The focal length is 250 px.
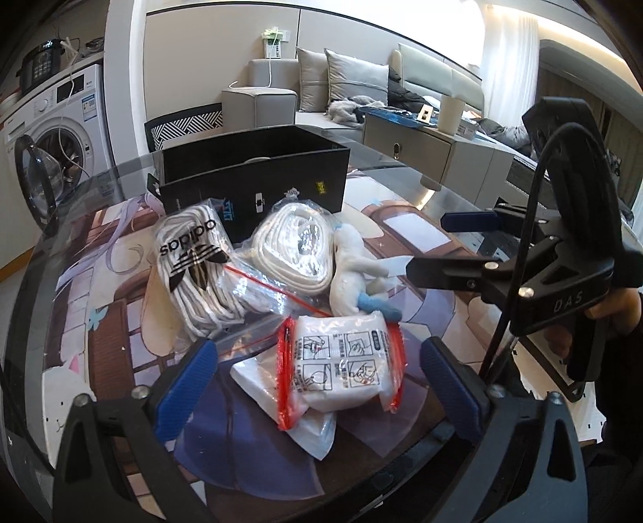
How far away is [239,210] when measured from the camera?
0.655 ft

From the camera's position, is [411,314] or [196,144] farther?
[196,144]

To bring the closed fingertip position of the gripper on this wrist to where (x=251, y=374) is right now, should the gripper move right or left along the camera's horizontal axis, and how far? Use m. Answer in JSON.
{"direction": "left", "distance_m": 0.038}

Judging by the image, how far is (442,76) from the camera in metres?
1.727

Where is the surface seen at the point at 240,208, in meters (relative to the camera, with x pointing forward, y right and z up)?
(0.199, -0.068, 0.050)

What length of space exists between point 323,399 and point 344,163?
0.693 ft

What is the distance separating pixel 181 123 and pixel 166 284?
1.635 m

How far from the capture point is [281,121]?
2.936 ft

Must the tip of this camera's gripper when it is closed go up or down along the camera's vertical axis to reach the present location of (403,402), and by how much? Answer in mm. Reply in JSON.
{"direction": "down", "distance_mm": 46}

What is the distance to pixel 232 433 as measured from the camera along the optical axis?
106 millimetres

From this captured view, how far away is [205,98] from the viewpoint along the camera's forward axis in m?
1.201

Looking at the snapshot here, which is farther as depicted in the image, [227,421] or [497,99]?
[497,99]

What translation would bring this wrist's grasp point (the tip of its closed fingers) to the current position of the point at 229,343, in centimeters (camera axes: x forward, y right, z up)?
(0.7, -5.5, -1.1)

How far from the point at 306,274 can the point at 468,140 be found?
0.882m

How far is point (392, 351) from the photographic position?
0.117 m

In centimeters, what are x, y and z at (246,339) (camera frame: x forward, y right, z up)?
(14.1, -4.5, -4.4)

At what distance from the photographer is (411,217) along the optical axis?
281mm

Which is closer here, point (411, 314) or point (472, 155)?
point (411, 314)

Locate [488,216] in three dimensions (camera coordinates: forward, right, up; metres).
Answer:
(0.178, 0.148, 0.045)

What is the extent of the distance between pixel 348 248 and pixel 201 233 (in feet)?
0.343

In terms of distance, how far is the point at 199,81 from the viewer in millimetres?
1094

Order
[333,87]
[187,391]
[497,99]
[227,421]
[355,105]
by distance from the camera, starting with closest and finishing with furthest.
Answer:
[187,391] < [227,421] < [355,105] < [333,87] < [497,99]

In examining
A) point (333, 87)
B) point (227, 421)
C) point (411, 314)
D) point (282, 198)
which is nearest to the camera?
point (227, 421)

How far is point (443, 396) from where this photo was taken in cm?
7.7

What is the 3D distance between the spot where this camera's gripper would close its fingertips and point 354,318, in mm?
20

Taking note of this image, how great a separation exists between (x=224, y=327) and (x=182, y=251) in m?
0.059

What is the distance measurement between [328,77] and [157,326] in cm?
159.2
